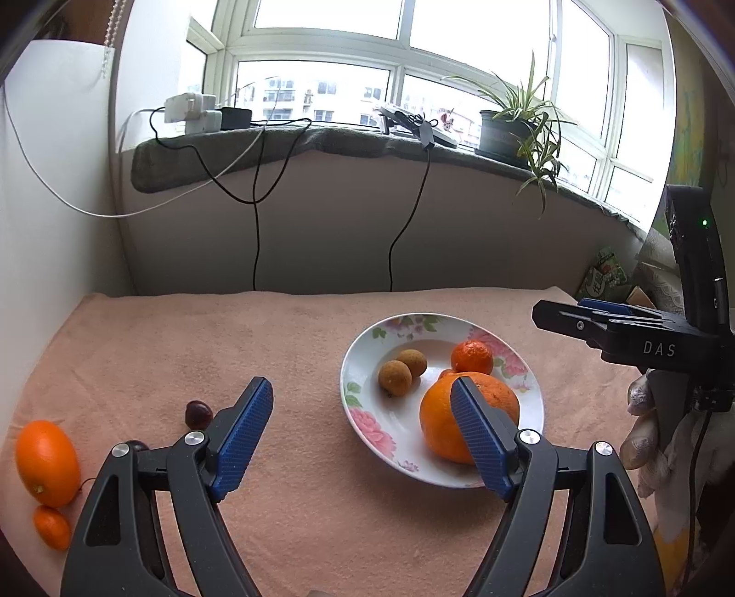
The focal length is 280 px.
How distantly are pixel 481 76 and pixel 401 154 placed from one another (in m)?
1.071

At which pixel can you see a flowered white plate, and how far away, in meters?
(356, 368), 0.226 meters

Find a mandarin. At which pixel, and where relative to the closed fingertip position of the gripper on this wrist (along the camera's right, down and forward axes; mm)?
(472, 357), offset (96, 10, 98)

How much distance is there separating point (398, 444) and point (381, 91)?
1.282 m

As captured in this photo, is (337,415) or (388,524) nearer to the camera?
(388,524)

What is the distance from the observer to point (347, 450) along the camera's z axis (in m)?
0.191

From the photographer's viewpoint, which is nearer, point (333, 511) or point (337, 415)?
point (333, 511)

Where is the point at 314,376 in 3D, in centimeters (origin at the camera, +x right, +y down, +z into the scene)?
(-4.2, 6.3, 24.3)

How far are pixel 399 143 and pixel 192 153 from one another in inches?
12.70

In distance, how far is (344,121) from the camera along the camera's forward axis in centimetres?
103.0

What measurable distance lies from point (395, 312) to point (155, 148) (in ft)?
1.451

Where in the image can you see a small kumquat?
(52, 528)

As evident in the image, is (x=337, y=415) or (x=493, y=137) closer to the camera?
(x=337, y=415)

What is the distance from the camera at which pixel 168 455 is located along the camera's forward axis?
59 millimetres

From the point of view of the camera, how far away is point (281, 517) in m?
0.140

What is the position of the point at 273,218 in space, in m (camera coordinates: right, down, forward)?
(-0.138, -0.135, 0.409)

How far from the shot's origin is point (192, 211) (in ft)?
1.214

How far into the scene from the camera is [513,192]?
1.567 feet

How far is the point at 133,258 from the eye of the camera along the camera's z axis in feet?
1.273

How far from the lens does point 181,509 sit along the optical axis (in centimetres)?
4.2
